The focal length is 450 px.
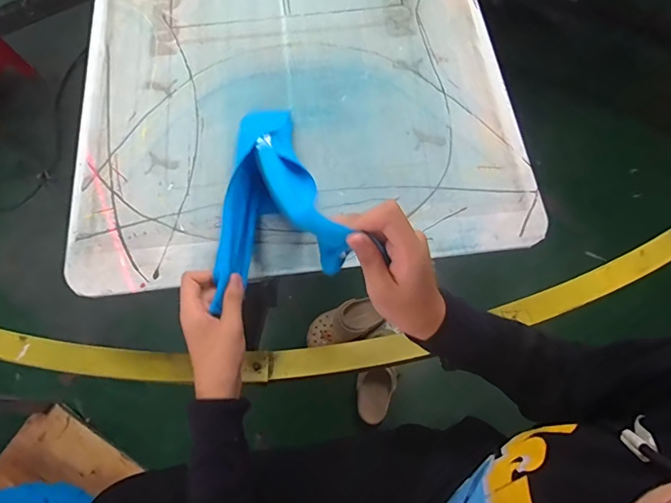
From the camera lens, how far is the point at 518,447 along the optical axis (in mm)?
323

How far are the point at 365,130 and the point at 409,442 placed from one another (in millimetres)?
412

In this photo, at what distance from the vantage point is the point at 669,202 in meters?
1.459

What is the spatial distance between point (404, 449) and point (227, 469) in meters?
0.241

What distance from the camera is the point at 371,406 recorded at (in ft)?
3.999

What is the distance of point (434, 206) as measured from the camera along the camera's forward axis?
569 mm

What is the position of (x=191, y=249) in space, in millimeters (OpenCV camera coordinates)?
(-176, -2, 547)

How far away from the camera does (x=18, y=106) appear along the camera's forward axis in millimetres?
1596

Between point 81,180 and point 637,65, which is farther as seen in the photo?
point 637,65

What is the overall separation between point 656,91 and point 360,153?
1500 mm

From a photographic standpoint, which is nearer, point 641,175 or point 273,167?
point 273,167

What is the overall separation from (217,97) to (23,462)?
1.047m

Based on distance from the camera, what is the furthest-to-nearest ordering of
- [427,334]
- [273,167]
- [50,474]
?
[50,474] → [273,167] → [427,334]

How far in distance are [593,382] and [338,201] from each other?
336 millimetres

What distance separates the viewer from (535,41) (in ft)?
5.540

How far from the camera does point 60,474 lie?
108.2 centimetres

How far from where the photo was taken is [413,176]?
583 mm

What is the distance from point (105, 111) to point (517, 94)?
1396mm

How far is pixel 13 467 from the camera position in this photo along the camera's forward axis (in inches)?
42.61

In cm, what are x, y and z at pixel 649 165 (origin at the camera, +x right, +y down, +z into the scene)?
(104.9, -28.7, 148.7)

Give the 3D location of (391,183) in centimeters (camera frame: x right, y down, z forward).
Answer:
(7.3, -8.8, 57.9)

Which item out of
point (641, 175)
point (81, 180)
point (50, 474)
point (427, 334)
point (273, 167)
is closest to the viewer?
point (427, 334)

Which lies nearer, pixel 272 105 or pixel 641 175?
pixel 272 105
